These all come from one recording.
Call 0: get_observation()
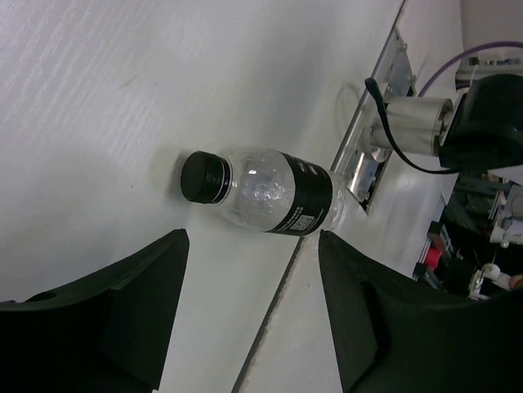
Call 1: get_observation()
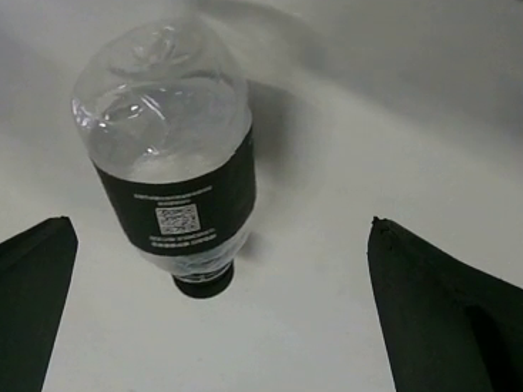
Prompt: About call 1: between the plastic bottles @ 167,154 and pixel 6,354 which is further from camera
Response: The plastic bottles @ 167,154.

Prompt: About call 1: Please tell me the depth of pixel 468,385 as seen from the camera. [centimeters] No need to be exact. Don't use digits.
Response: Nine centimetres.

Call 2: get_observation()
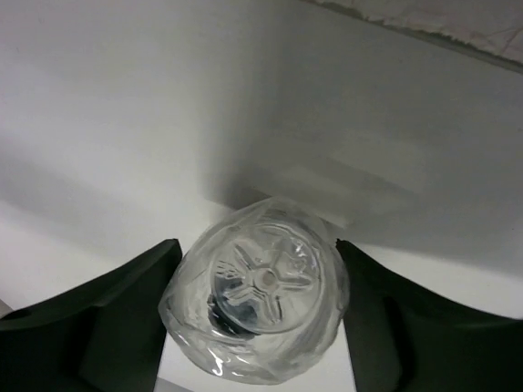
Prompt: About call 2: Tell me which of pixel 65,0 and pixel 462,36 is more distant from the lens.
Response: Pixel 65,0.

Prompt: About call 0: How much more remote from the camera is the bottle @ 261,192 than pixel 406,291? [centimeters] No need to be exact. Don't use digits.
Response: Fourteen centimetres.

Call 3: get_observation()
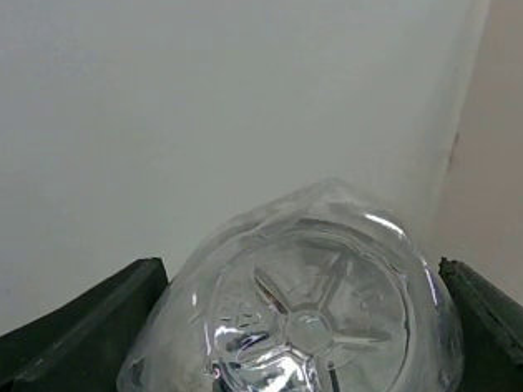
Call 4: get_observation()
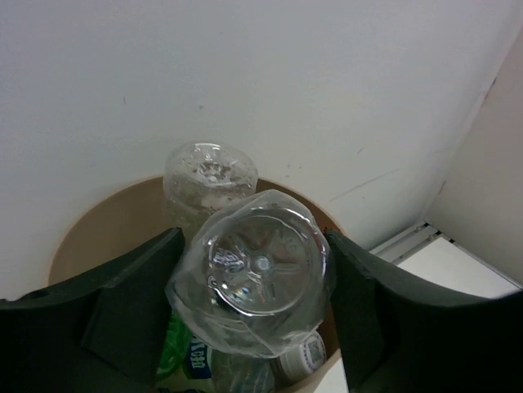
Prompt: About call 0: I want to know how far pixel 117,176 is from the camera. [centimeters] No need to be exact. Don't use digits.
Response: Eighteen centimetres.

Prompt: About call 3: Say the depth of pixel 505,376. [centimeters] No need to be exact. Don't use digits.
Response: Nine centimetres.

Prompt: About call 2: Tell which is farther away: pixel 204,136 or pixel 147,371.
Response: Pixel 204,136.

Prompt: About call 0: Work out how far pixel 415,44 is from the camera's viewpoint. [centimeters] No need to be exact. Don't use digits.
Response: Forty-five centimetres.

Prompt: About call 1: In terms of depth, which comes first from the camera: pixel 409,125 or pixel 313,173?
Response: Pixel 409,125.

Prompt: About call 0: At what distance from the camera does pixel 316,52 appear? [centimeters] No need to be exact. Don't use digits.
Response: Twenty-nine centimetres.

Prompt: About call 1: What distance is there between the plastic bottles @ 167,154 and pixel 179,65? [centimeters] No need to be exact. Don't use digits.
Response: Three centimetres.

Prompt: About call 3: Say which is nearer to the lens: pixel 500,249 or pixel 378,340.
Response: Pixel 378,340.

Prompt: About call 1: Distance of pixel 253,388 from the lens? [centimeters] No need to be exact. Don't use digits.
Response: Thirty-seven centimetres.

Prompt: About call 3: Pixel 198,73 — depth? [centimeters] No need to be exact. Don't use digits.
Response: Forty-two centimetres.

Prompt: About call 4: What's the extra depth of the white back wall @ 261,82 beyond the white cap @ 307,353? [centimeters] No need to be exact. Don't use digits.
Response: Eleven centimetres.

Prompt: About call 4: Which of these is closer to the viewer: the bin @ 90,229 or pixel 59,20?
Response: Pixel 59,20.

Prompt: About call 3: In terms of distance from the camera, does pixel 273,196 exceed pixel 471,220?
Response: No.

